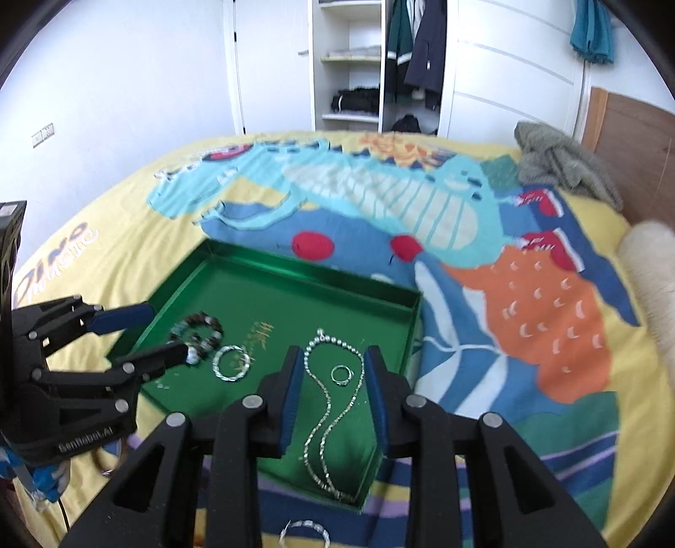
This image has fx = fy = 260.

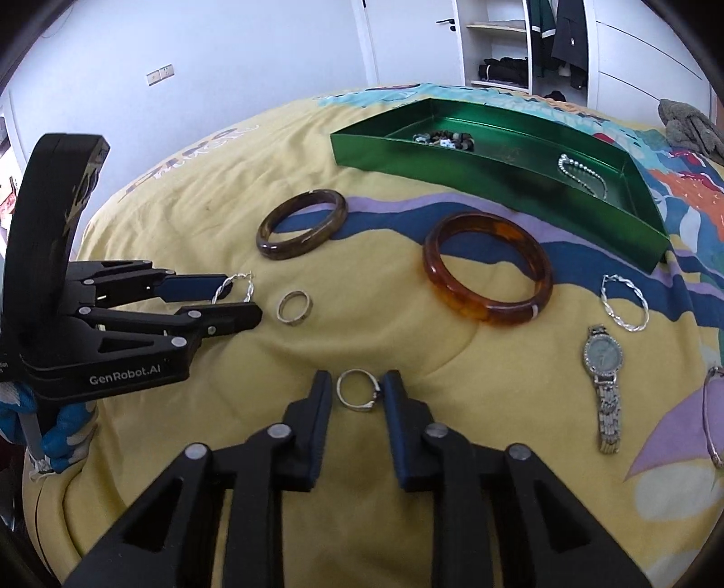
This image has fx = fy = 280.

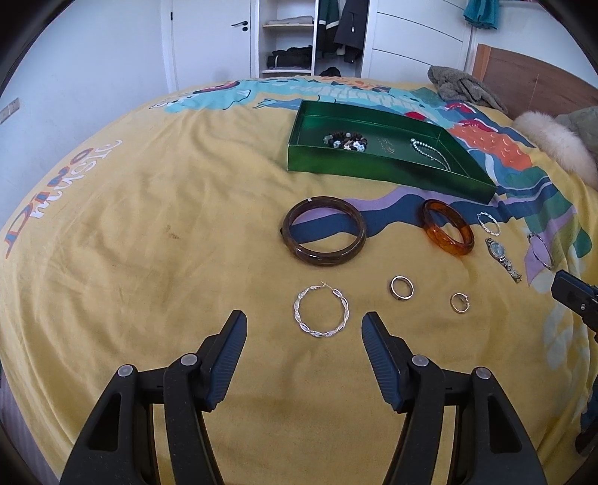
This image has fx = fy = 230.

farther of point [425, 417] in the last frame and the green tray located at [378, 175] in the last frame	the green tray located at [378, 175] in the last frame
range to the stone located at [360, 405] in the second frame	10.4 cm
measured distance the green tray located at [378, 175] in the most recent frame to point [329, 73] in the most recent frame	166.6 cm
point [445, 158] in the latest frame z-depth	32.4 cm
